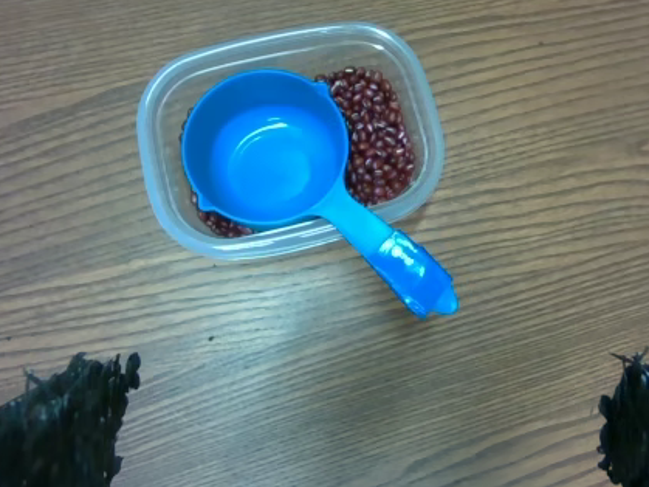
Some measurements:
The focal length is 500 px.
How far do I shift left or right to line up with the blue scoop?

6.8 cm to the left

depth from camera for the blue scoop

30.7 cm

